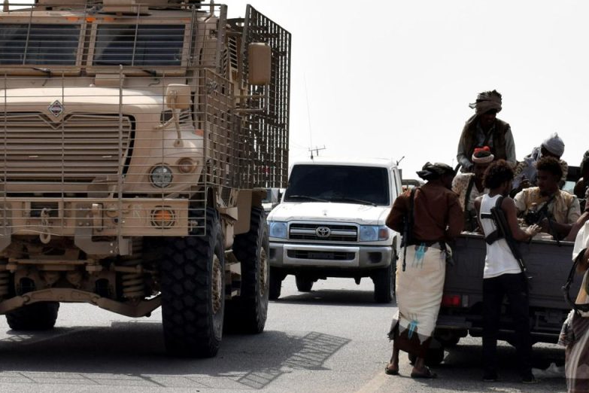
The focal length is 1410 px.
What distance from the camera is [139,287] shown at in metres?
12.8

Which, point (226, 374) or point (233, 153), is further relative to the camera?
point (233, 153)

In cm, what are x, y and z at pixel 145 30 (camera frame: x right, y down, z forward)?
(-146, -163, 1391)

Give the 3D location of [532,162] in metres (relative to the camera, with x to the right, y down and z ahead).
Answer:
(2.34, -0.33, 13.79)

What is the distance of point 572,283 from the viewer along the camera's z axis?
9.46 metres

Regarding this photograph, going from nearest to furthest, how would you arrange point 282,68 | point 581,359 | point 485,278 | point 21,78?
point 581,359 → point 485,278 → point 21,78 → point 282,68

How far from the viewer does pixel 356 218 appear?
2094cm

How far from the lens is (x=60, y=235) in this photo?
12.2m

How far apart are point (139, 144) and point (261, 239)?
11.4ft

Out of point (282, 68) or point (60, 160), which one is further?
point (282, 68)

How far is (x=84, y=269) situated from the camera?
1275 centimetres

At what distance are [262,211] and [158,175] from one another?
135 inches

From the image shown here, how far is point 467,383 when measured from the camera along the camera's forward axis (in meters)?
11.7

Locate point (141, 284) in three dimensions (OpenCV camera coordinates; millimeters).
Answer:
(-1384, 798, 12858)

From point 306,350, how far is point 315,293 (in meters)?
9.58

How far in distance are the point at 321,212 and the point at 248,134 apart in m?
6.21

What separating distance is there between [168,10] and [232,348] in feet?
11.2

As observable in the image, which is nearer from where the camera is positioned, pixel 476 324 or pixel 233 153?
pixel 476 324

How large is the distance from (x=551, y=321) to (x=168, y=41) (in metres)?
4.68

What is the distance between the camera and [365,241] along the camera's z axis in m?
20.9

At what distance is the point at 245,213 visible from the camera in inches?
600

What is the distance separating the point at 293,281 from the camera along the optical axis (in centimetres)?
2783

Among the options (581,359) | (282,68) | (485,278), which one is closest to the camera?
(581,359)
